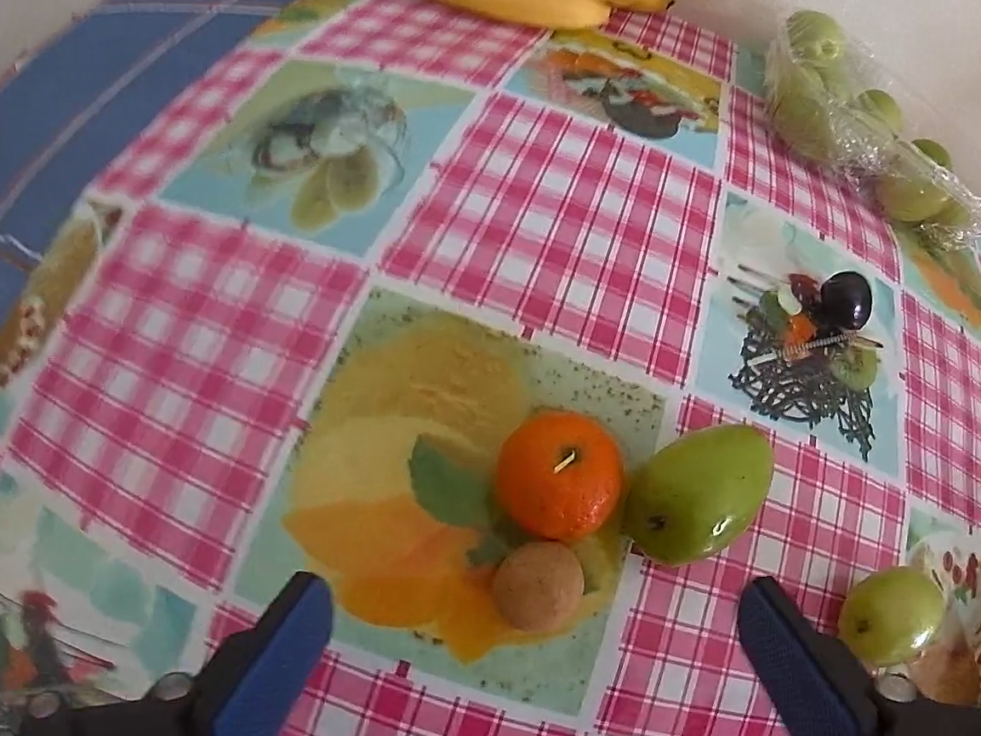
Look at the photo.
Question: Pushed sideways the long way to the frame's border, which border does the green mango hit, left or right?
Answer: Left

Question: Sweeping the small brown fruit at (539, 584) closer to the green mango: fingers go on which side of the small brown fruit at (539, 584), left or right, in the camera view?
Answer: Left

